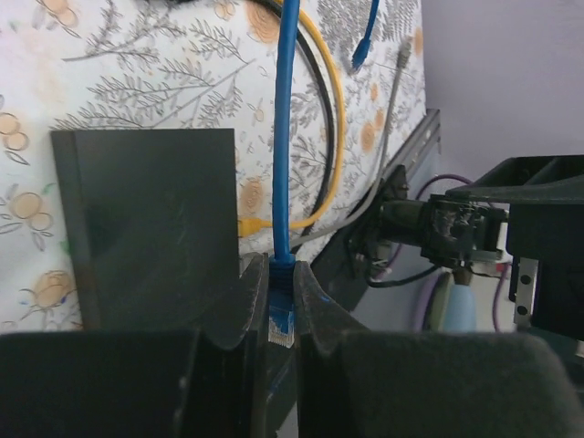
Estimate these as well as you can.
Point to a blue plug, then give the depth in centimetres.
column 280, row 315, 15.0 centimeters
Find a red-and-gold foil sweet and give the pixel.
No red-and-gold foil sweet in view, so I can't say.
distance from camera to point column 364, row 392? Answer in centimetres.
about 3.3 centimeters
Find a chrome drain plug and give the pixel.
I don't see the chrome drain plug anywhere in the frame.
